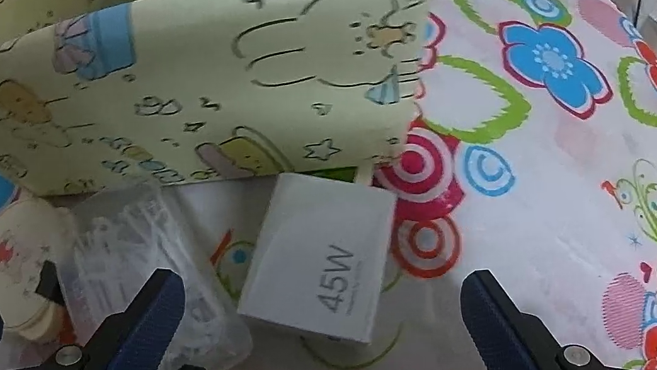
Q: If the arm reached for the image centre instead of the yellow-green cartoon-print bin at (127, 52), which way would it need to shift to reach the yellow-green cartoon-print bin at (127, 52), left or right?
A: Left
Q: Would rotating the camera to the left push the yellow-green cartoon-print bin at (127, 52) further from the centre of view?
A: No
